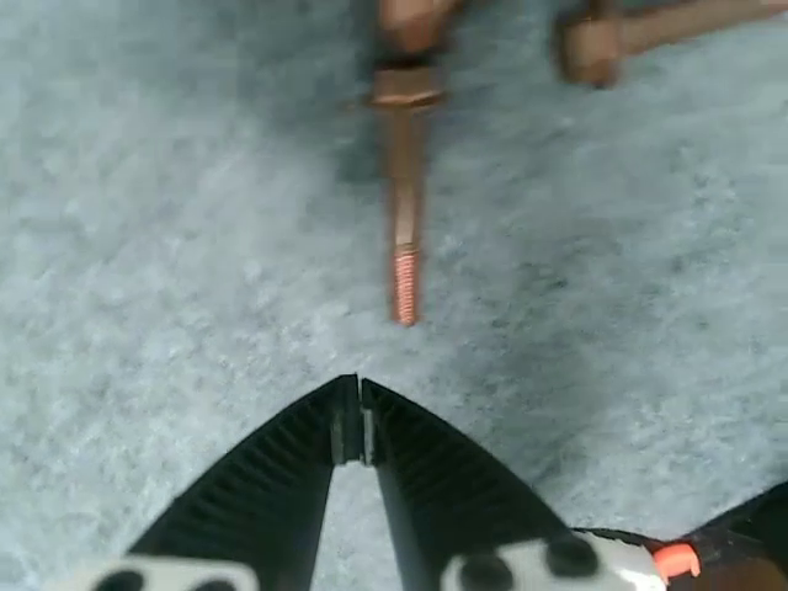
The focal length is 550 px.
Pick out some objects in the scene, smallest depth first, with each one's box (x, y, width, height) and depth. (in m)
- copper bolt: [560, 0, 228, 86], 0.127 m
- copper bolt: [373, 68, 68, 258], 0.128 m

